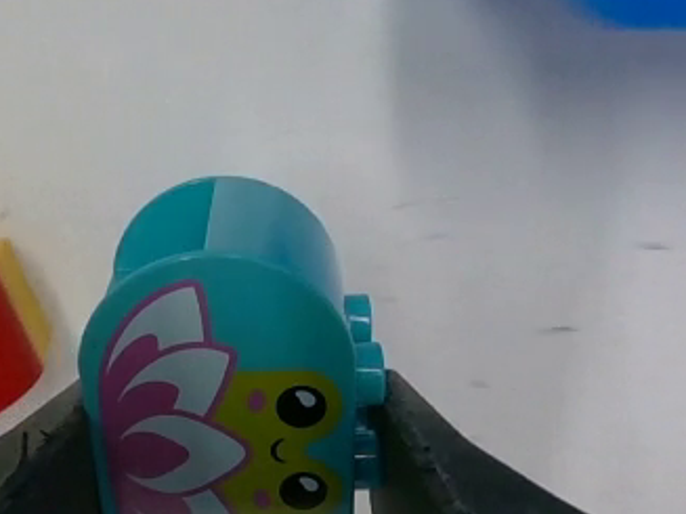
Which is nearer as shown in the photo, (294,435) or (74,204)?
(294,435)

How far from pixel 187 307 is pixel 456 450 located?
1.59 inches

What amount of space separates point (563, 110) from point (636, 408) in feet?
0.336

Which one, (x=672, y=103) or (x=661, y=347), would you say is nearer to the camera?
(x=672, y=103)

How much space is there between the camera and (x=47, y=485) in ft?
0.311

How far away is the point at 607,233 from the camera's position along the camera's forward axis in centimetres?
24.3

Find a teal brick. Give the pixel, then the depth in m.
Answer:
(217, 393), 0.117 m

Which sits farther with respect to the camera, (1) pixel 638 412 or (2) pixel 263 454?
(1) pixel 638 412

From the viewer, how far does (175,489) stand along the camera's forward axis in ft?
0.400

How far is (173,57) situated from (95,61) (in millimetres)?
19

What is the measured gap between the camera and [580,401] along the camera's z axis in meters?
0.263

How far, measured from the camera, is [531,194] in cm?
23.4

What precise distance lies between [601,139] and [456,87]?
0.045m

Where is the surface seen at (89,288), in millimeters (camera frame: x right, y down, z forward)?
(-69, 9, 218)

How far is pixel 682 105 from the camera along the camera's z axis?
23.3cm

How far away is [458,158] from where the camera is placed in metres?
0.225

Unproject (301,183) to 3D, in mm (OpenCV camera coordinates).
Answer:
(-11, -19, 219)

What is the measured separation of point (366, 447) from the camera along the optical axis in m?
0.128
